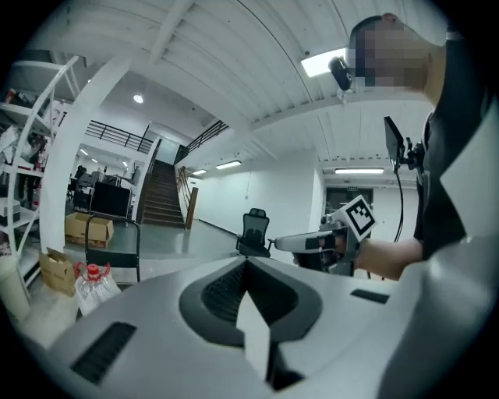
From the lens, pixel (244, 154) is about 11.5 feet away.
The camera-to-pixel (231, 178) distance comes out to 14.1 feet.
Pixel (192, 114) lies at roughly 17.1 feet from the camera.
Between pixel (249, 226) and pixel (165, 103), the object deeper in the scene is pixel (165, 103).
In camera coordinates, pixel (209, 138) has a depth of 12.3 feet.
